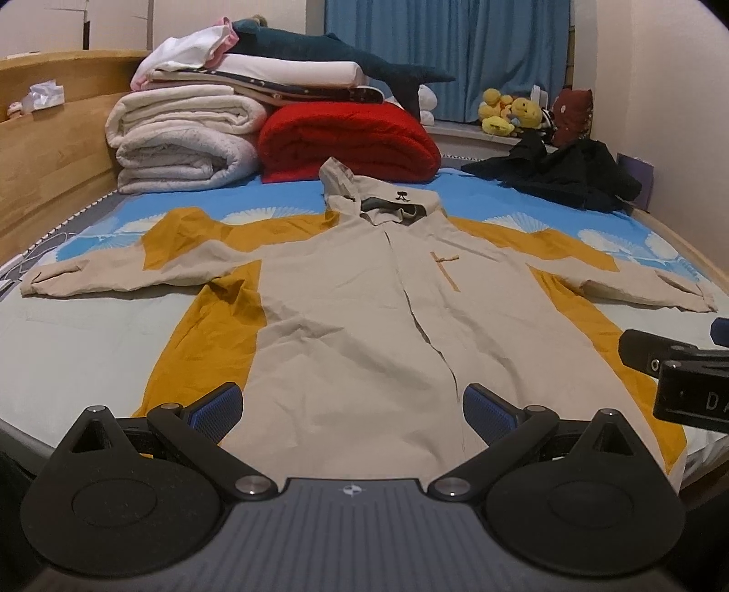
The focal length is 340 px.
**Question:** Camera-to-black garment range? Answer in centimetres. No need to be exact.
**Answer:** 100 cm

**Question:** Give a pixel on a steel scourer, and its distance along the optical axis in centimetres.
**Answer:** not in the image

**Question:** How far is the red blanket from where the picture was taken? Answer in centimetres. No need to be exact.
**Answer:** 93 cm

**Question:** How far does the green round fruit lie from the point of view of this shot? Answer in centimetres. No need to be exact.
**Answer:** not in view

